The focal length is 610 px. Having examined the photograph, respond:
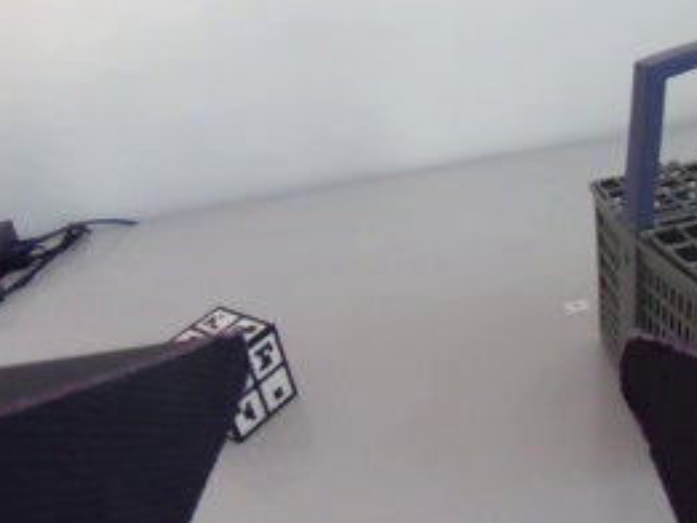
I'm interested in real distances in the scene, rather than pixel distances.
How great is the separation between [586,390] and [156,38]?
0.666 meters

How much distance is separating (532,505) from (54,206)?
796 mm

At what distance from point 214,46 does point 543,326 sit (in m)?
0.549

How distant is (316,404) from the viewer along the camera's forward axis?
0.414m

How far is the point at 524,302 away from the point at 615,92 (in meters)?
0.451

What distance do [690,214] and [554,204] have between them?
34.1 centimetres

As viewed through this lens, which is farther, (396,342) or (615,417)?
(396,342)

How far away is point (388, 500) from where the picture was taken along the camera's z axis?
1.061 ft

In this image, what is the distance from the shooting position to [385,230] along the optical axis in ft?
2.128

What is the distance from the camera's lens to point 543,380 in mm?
383

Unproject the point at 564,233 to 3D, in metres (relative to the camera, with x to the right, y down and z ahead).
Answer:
(0.207, -0.025, 0.554)

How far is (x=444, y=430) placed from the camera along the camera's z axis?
0.363m

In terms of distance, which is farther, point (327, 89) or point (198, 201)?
point (198, 201)

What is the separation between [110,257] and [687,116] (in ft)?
2.707

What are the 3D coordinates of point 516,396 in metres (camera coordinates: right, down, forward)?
(0.106, 0.089, 0.375)

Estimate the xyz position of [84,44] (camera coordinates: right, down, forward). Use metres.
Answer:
(-0.370, -0.283, 0.734)

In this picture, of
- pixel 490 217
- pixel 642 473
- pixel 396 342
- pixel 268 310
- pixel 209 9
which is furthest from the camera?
pixel 209 9

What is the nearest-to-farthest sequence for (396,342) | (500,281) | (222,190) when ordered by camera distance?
(396,342) → (500,281) → (222,190)

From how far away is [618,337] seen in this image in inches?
13.54

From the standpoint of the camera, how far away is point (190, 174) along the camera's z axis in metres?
0.817

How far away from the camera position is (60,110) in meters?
0.775

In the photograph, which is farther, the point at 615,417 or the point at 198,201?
the point at 198,201

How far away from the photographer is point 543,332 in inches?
16.89
